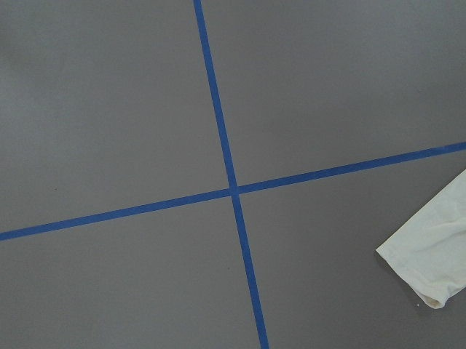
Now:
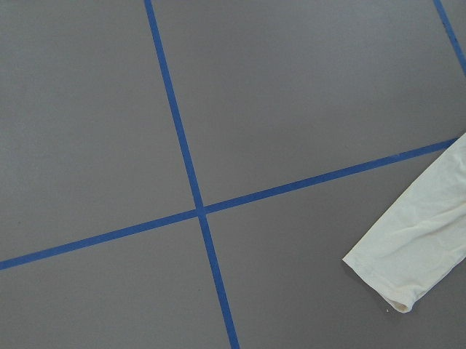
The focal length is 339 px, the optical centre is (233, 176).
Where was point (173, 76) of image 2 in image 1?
[214, 52]
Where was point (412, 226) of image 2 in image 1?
[452, 222]
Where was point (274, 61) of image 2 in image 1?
[319, 41]
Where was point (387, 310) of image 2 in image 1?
[418, 305]
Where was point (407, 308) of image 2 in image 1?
[439, 304]
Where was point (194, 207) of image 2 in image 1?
[227, 186]
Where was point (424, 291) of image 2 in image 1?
[458, 289]
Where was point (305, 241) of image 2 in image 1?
[338, 228]
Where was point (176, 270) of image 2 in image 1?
[206, 248]
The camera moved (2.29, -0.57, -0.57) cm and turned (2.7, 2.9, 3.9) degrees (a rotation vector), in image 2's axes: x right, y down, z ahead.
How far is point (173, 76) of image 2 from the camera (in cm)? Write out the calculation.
Match in image 1: (214, 52)
Lens distortion: small
Corrected for the turn = (214, 52) rotated by (-2.7, -2.9, -3.9) degrees = (189, 71)
Disparity in x = 189 - 173 = 16 px
Pixels from centre = 189 - 233 = -44 px
Depth = (focal length * move right - pixels from centre * move ahead) / disparity = (339 * 2.29 - (-44) * (-0.57)) / 16 = (776.31 - 25.08) / 16 = 751.23 / 16 = 47.0 cm
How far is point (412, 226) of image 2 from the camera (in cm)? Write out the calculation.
Match in image 1: (452, 222)
Lens distortion: small
Corrected for the turn = (452, 222) rotated by (-2.7, -2.9, -3.9) degrees = (433, 223)
Disparity in x = 433 - 412 = 21 px
Pixels from centre = 433 - 233 = 200 px
Depth = (focal length * move right - pixels from centre * move ahead) / disparity = (339 * 2.29 - 200 * (-0.57)) / 21 = (776.31 - (-114)) / 21 = 890.31 / 21 = 42.4 cm
